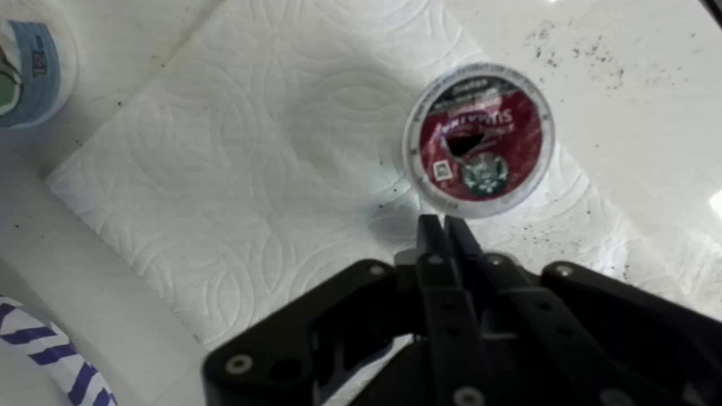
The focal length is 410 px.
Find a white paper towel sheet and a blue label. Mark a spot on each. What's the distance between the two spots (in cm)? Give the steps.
White paper towel sheet: pixel (237, 184), depth ≈ 18.5 cm
Blue label: pixel (38, 83), depth ≈ 15.7 cm
Gap in the image plane ≈ 7.6 cm
Depth gap = 18.5 − 15.7 = 2.8 cm
Total distance = √(gap in the image plane² + depth gap²) = √(7.6² + 2.8²) = 8.1 cm
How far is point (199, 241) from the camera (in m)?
0.189
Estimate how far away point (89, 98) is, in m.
0.182
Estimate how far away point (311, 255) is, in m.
0.188
